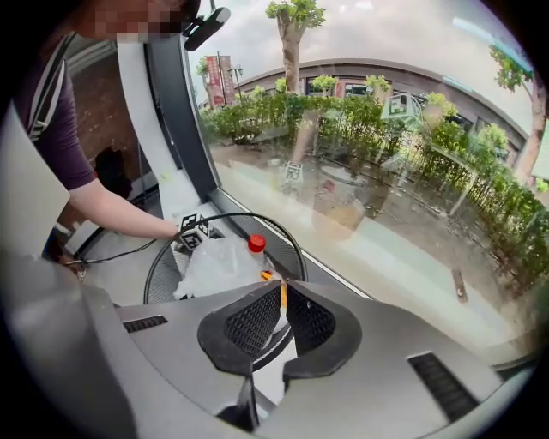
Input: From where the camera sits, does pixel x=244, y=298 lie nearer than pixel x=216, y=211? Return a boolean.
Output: True
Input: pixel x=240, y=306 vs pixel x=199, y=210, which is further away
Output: Pixel x=199, y=210
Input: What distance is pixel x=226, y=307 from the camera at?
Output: About 60 mm
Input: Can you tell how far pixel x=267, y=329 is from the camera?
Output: About 79 mm
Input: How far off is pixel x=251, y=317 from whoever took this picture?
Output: About 68 mm
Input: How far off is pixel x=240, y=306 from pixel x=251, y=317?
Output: About 13 mm
